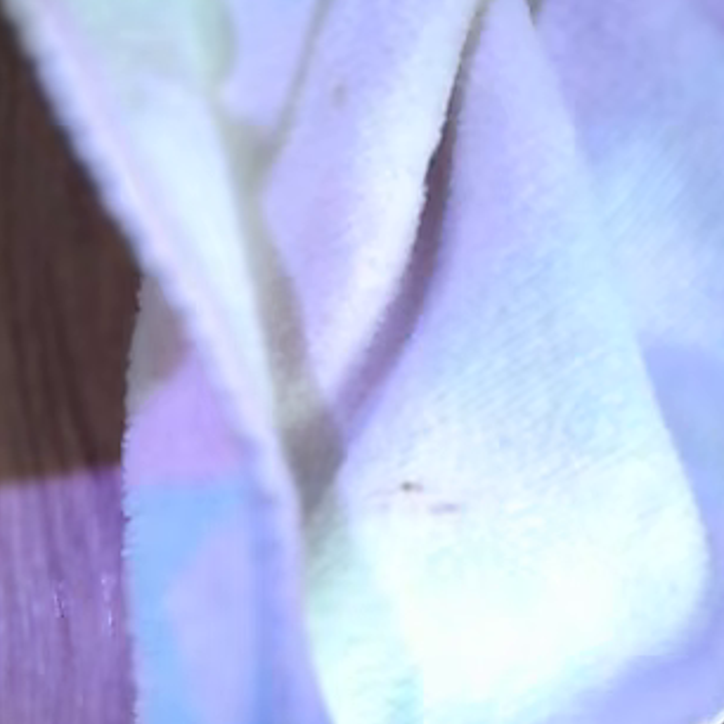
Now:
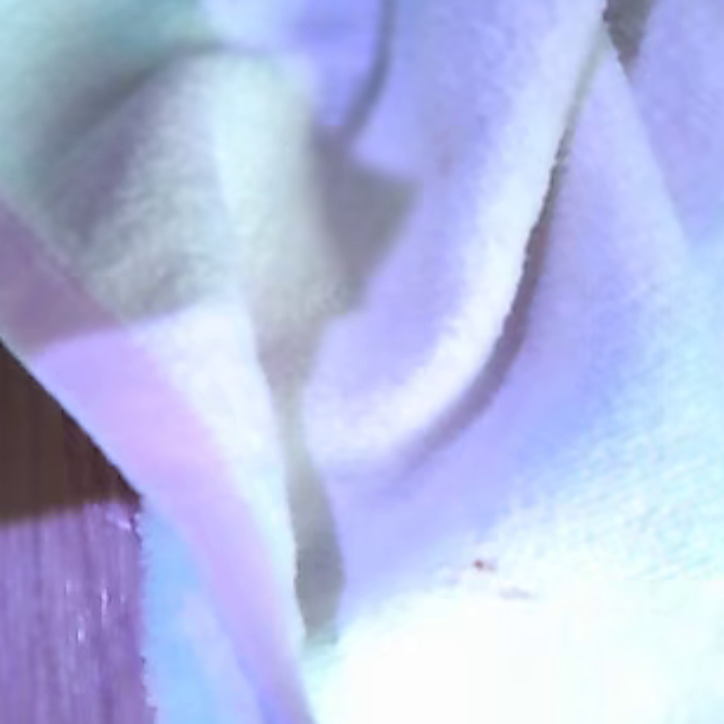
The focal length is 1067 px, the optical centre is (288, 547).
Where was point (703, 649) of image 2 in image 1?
[631, 526]
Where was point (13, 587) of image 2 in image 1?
out of view
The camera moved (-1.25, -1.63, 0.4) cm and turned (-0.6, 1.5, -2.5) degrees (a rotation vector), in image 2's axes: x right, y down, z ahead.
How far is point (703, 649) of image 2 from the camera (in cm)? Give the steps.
Match in image 1: (631, 526)
Lens distortion: small
Corrected for the turn = (631, 526) rotated by (0.6, -1.5, 2.5) degrees = (601, 529)
Shift in y = 529 − 649 = -120 px
Pixels from centre = 529 − 547 = -18 px
Depth = (focal length × move down − pixels from centre × move ahead) / shift = (1067 × (-1.63) − (-18) × 0.4) / (-120) = (-1739.21 − (-7.2)) / (-120) = -1732.01 / (-120) = 14.4 cm
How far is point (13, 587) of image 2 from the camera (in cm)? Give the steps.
Match in image 1: out of view, so can't triangulate
Estimated depth ≈ 17.3 cm
